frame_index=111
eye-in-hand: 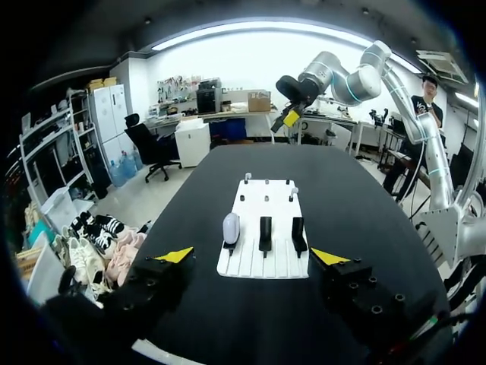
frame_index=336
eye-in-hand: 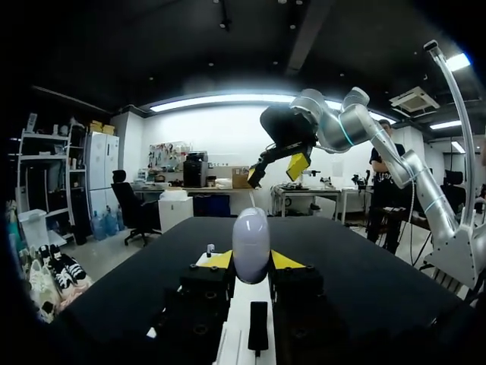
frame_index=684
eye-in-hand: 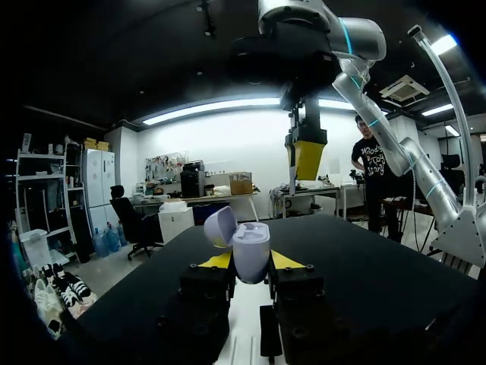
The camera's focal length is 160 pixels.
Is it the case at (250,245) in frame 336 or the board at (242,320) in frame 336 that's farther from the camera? board
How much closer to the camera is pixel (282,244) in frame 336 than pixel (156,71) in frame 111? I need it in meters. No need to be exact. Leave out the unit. 1.9
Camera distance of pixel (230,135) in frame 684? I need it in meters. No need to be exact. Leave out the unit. 3.1
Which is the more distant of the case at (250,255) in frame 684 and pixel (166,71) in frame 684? pixel (166,71) in frame 684
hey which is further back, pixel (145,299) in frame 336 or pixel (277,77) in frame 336 pixel (277,77) in frame 336
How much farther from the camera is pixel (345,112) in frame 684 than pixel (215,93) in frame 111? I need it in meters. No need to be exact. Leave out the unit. 0.8
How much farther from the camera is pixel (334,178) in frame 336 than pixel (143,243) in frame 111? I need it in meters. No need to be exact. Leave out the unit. 2.3
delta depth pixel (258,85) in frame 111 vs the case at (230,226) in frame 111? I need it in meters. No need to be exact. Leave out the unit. 2.3
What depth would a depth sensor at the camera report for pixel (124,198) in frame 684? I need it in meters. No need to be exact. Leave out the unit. 1.5
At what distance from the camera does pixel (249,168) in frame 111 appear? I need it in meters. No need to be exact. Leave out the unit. 0.6
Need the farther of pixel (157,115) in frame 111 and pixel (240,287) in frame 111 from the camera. pixel (157,115) in frame 111
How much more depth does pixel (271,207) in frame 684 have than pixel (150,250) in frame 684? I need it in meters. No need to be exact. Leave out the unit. 1.1
